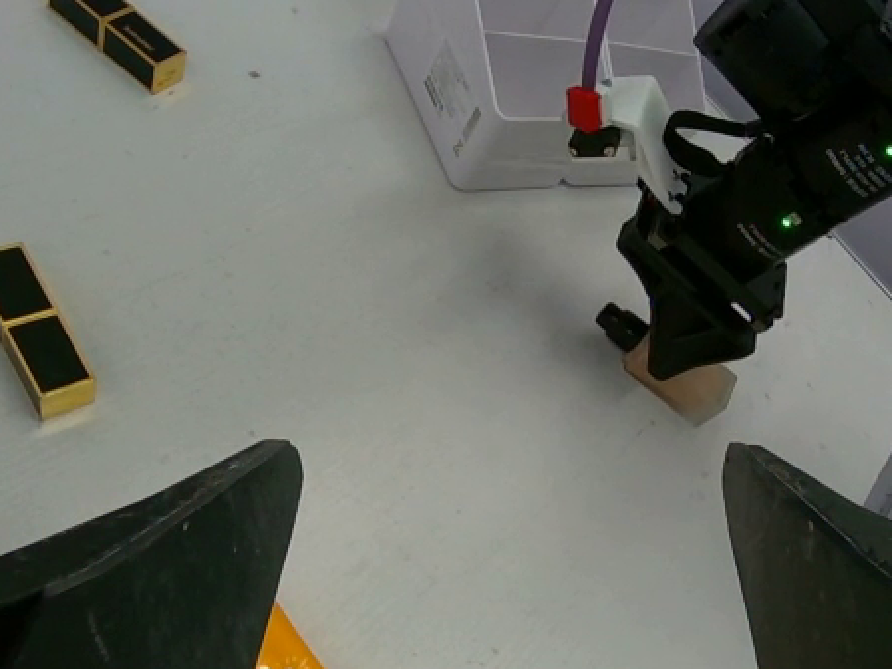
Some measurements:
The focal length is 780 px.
**Relative to my fingertips, how far to the side is the white tray located at (436,80)?**
Left: 6.2 cm.

**Would moving the gripper 28 cm in its pointing direction leave it still before the white tray located at (436,80)? Return a boolean.**
True

